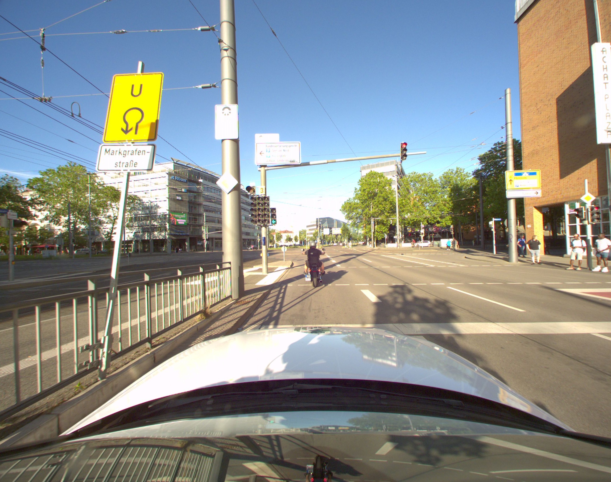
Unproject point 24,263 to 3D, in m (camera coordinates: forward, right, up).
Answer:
(30.34, -37.84, -3.06)

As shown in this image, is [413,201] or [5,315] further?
[413,201]

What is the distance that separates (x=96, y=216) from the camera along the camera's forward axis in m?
51.4

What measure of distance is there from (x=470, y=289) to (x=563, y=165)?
16.7 m

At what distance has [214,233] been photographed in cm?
7479

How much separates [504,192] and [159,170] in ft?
64.1

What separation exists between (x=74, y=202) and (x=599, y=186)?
7327 cm

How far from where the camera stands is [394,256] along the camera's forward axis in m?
22.3

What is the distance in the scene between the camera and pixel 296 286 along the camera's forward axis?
7.84 metres

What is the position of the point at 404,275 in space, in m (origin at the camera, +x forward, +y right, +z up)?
(10.34, 4.27, -1.60)

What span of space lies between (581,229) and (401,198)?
43.5 meters

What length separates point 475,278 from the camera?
9258 mm

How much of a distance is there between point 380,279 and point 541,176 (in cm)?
1790

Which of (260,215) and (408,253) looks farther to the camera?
(408,253)

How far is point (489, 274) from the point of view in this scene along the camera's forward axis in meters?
10.5

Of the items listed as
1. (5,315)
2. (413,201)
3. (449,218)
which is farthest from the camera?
(413,201)

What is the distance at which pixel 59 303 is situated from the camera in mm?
1825

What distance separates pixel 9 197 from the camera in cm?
3713

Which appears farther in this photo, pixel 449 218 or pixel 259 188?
pixel 449 218

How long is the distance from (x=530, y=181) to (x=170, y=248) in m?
70.7

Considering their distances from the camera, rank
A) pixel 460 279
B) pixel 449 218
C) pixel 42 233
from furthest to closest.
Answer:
1. pixel 42 233
2. pixel 449 218
3. pixel 460 279

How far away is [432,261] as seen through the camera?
17.1 meters

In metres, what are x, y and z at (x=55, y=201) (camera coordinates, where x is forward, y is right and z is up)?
(44.73, -49.78, 7.34)
